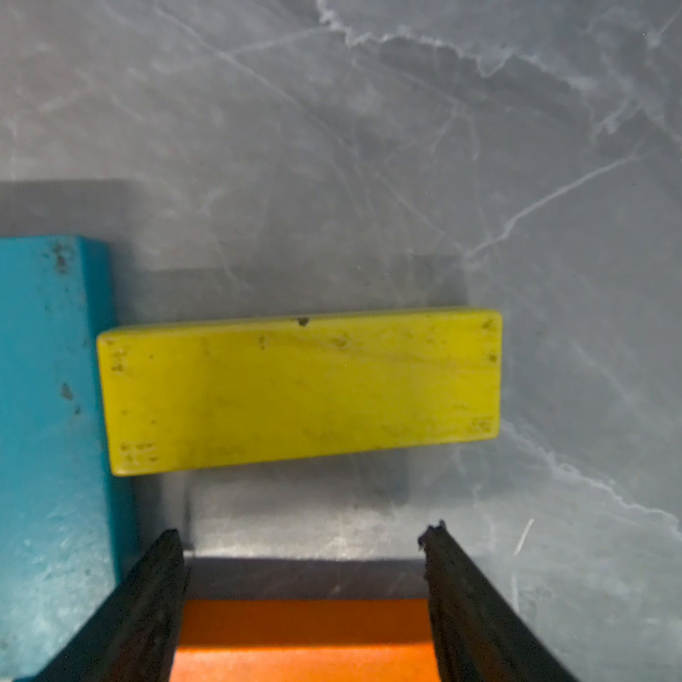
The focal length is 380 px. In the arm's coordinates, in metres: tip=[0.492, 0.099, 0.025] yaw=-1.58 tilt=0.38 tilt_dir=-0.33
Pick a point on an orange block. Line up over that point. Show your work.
Orange block: at (303, 643)
Spot straight below the gripper: (303, 524)
Gap right in the picture ≈ -0.001 m
Gap up in the picture ≈ -0.022 m
Picture right, in the arm's axes = (cos(yaw), sin(yaw)) = (cos(-1.58), sin(-1.58)) = (-0.009, -1.000)
Picture up, in the arm's axes = (-sin(yaw), cos(yaw)) = (1.000, -0.009)
Move = gap right × picture right + gap up × picture up = -0.001 × (-0.009, -1.000) + (-0.022) × (1.000, -0.009) = (-0.022, 0.001) m
Goal = tip + move = (0.492, 0.099) + (-0.022, 0.001) = (0.470, 0.100) m
Length of the move = √((-0.022)² + 0.001²) = 0.022 m
Lined up before the move (within 0.02 m)? 0.022 ≥ 0.02, so no
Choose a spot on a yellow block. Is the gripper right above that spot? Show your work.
Yellow block: at (301, 390)
Spot straight below the gripper: (303, 524)
Gap right in the picture ≈ -0.002 m
Gap up in the picture ≈ 0.040 m
Picture right, in the arm's axes = (cos(yaw), sin(yaw)) = (cos(-1.58), sin(-1.58)) = (-0.009, -1.000)
Picture up, in the arm's axes = (-sin(yaw), cos(yaw)) = (1.000, -0.009)
Move = gap right × picture right + gap up × picture up = -0.002 × (-0.009, -1.000) + 0.040 × (1.000, -0.009) = (0.040, 0.002) m
Goal = tip + move = (0.492, 0.099) + (0.040, 0.002) = (0.532, 0.101) m
Length of the move = √(0.040² + 0.002²) = 0.040 m
Lined up (within 0.02 m)? 0.040 ≥ 0.02, so no
